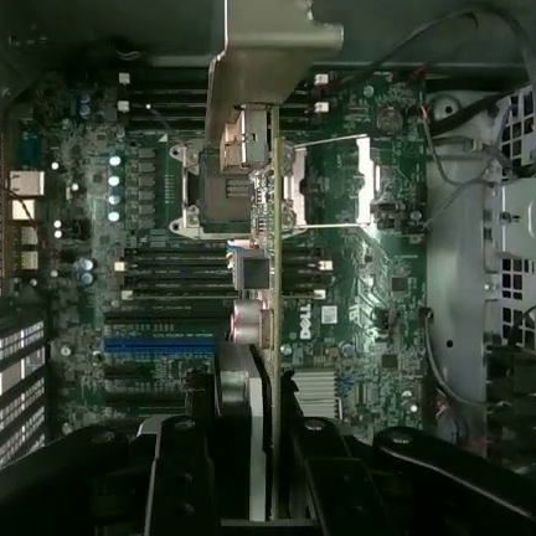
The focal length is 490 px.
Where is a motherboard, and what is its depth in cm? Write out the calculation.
Position in the image: (142, 232)
Edge pixels: (15, 247), (425, 257)
Size in the image = sqrt((425 - 15)^2 + (257 - 247)^2) = 410 px
Physical size: about 30.3 cm
Distance from the camera = focal length * physical size / size in the image = 490 * 30.3 / 410 = 36.2 cm
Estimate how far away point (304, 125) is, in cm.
36.5
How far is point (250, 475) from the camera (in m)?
0.12
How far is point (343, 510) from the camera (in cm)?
7.5
